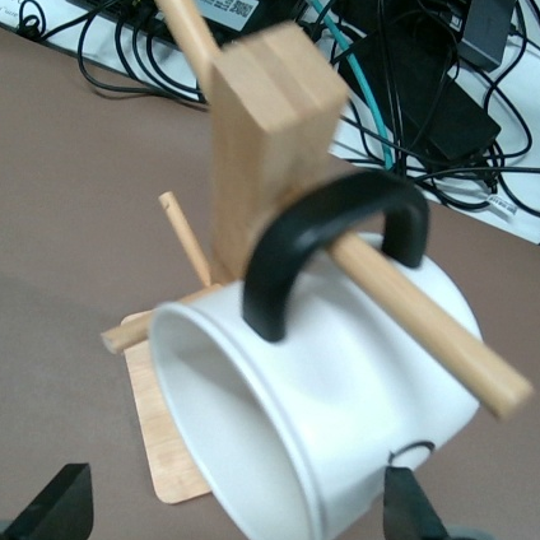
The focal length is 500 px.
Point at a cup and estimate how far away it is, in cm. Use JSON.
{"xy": [293, 426], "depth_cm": 13.1}
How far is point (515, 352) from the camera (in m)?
0.471
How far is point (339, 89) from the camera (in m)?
0.116
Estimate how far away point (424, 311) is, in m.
0.110
